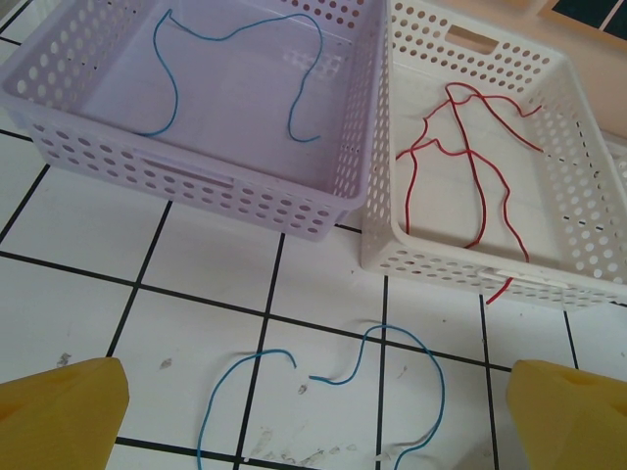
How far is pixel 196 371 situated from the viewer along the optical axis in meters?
0.271

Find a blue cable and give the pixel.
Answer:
[224, 38]

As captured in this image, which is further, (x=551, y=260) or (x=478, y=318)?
(x=551, y=260)

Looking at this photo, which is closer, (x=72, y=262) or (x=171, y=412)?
(x=171, y=412)

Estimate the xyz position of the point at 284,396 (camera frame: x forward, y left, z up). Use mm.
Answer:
(279, 20, -115)

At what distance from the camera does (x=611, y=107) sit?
56.1 cm

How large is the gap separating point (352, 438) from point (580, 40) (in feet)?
1.797

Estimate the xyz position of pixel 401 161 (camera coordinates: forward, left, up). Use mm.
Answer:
(421, -97, 83)

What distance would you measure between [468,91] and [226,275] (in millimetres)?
417

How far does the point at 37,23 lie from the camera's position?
1.234 ft

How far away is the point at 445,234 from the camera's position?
390 mm

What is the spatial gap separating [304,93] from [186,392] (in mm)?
322

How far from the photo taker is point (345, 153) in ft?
1.165

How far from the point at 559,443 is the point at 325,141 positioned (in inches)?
14.11

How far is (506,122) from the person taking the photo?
51.2 cm

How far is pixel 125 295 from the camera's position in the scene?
281mm

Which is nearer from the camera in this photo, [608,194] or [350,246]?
[350,246]

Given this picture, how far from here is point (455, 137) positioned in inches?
18.41
